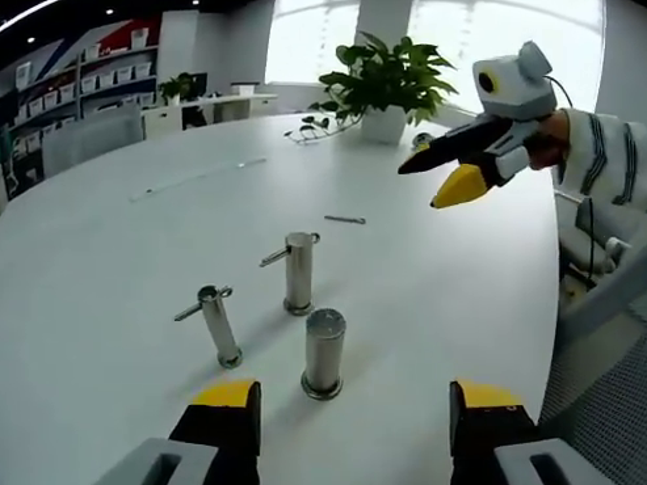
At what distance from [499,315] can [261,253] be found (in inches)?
9.68

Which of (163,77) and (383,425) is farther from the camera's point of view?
(163,77)

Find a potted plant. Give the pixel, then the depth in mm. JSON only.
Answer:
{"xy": [390, 76], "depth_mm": 661}

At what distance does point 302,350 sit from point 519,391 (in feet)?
0.56

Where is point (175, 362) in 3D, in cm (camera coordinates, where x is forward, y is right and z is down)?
(16.5, -10.9, 8.3)

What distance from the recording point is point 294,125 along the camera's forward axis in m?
0.98

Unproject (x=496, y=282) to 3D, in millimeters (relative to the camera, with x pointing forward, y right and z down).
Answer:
(265, 193, 42)

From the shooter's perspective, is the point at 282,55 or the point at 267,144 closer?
the point at 267,144

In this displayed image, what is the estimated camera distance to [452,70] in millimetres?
1896

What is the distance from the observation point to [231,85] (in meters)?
3.47

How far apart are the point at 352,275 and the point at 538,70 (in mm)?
267

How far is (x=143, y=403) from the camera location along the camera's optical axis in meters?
0.13

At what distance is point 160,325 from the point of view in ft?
0.63

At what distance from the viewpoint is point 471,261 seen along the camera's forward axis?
0.30 m

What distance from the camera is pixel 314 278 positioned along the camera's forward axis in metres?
0.26

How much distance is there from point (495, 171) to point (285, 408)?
0.23 m

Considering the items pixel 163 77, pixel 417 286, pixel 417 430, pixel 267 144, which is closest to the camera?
pixel 417 430

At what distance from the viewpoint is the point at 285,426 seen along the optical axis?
13.7 cm

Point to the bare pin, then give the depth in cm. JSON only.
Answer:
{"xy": [323, 351], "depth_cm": 13.0}
